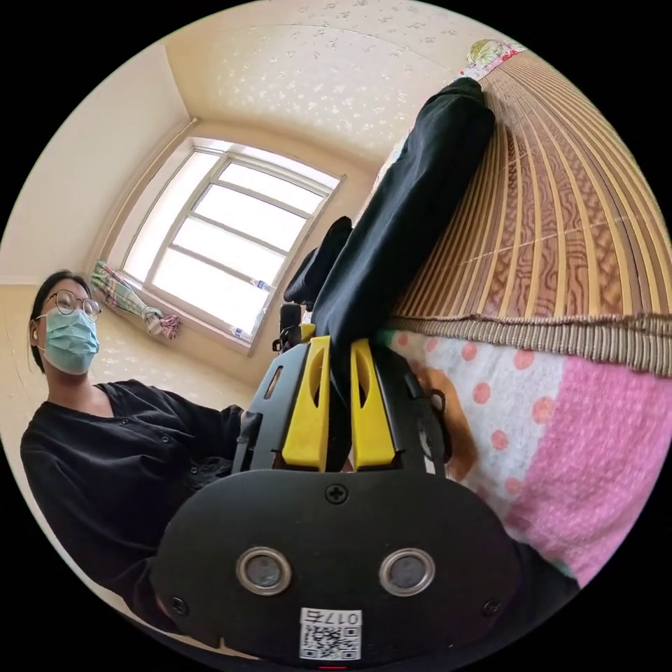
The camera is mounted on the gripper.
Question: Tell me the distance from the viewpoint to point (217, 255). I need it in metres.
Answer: about 1.56 m

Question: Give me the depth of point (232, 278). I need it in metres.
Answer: about 1.61 m

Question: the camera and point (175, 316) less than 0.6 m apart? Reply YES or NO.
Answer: NO

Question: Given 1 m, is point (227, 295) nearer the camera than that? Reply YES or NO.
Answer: NO

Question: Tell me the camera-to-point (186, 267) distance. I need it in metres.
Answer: about 1.50 m

